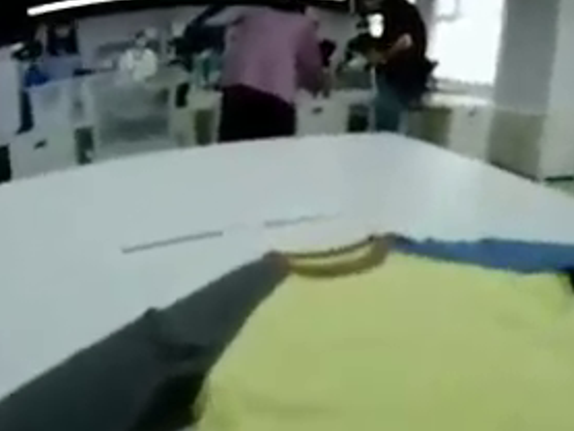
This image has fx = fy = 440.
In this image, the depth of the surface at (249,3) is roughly 613.5 cm.
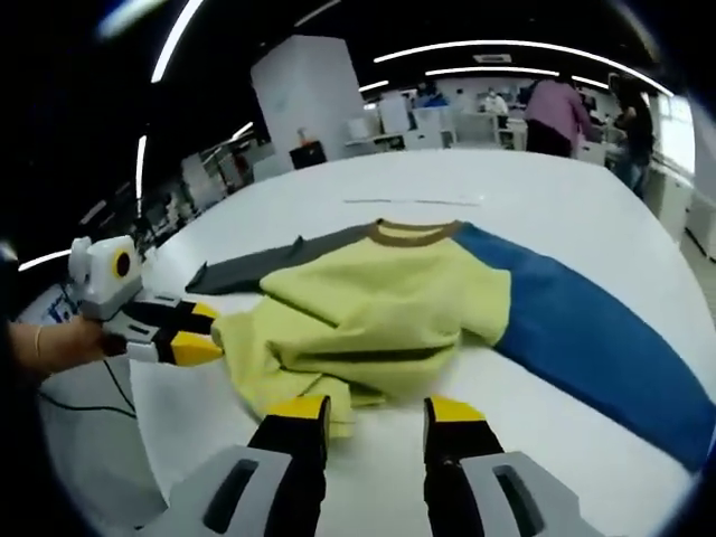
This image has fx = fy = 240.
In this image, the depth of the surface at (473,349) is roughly 16.5 cm.
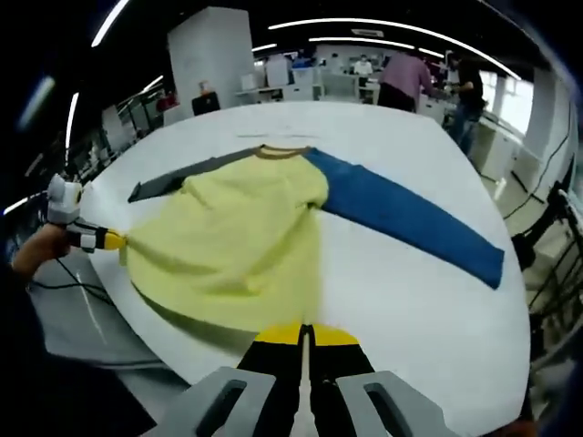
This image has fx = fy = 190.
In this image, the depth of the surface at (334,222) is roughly 25.8 cm.
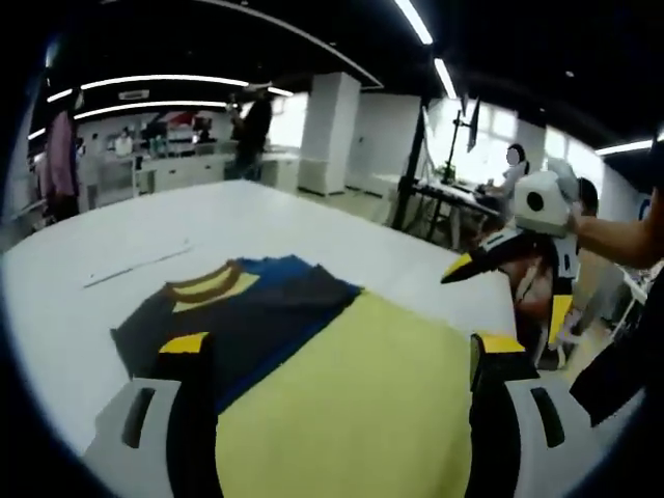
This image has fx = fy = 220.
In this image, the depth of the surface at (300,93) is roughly 443.1 cm.
